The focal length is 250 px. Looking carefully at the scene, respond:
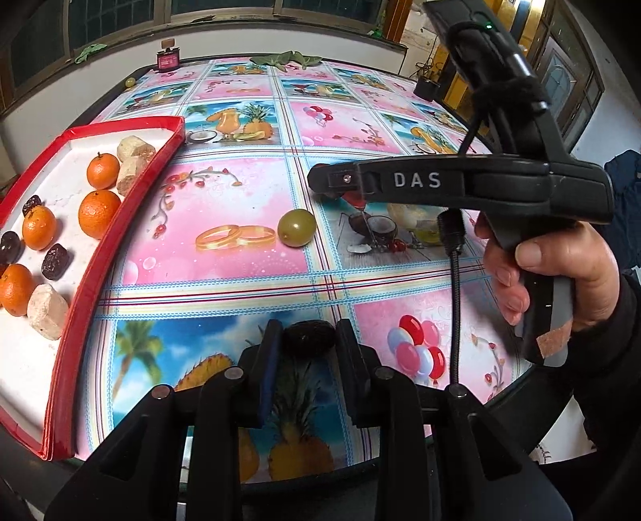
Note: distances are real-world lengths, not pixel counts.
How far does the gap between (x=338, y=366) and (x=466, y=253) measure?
0.157 metres

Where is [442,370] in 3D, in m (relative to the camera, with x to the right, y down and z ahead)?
(0.085, 0.068, 0.129)

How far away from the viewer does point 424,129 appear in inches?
13.44

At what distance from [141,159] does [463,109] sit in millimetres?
1653

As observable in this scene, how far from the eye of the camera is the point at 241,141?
0.227 m

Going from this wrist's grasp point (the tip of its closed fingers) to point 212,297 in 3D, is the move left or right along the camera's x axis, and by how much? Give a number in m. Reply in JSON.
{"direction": "left", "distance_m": 0.055}

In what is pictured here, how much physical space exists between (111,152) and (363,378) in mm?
309

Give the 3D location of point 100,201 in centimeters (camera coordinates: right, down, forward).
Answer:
(-14.2, -4.2, 12.1)

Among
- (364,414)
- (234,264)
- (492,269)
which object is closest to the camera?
(364,414)

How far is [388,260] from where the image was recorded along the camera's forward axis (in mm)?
171

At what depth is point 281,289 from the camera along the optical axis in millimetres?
145

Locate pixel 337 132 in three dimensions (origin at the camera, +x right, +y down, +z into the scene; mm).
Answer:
(35, -155, 266)

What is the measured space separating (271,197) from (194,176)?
7.3cm

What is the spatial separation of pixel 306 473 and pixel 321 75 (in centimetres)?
61.1

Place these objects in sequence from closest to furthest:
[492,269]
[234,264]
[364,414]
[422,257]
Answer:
[364,414] < [492,269] < [234,264] < [422,257]

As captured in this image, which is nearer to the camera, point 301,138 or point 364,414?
point 364,414

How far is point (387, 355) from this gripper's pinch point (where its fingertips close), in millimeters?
50

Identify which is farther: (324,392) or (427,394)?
(324,392)

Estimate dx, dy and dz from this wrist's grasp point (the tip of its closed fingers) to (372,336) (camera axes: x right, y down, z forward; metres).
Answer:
(0.038, 0.008, 0.007)

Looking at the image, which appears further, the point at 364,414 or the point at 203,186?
the point at 203,186

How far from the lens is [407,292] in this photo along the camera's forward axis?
0.158 m

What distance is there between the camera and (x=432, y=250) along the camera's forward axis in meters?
0.185

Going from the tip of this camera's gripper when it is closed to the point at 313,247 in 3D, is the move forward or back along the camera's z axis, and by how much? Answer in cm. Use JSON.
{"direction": "forward", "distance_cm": 3.5}

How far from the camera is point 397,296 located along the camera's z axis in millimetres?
155

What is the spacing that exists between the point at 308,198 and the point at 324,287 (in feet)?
0.260

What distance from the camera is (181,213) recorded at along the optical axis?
6.49 inches

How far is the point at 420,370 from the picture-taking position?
12.8 cm
